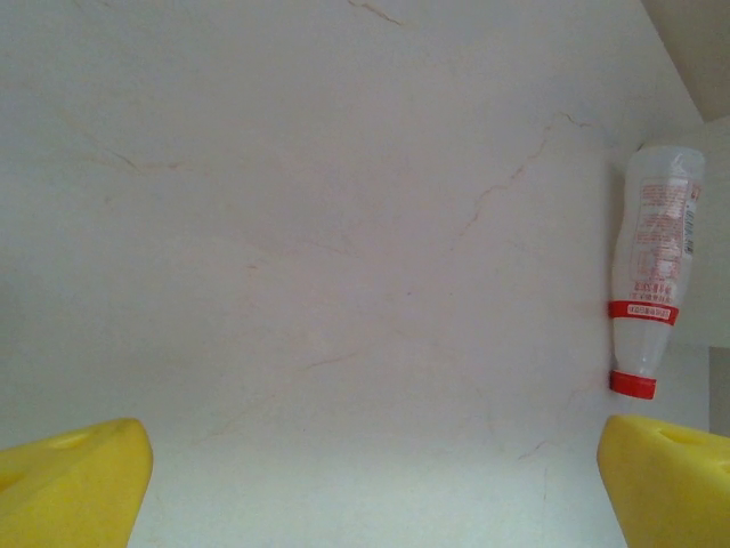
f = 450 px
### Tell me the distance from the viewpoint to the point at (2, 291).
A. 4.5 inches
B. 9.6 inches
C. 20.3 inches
A

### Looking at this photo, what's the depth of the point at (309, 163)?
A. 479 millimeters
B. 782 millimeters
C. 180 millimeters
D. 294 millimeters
C

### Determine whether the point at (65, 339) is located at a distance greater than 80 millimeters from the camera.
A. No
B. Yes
B

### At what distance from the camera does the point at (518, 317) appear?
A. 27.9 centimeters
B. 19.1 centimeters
A

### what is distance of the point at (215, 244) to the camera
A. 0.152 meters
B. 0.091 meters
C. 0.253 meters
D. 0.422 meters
A

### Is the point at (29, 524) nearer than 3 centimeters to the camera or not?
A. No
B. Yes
A

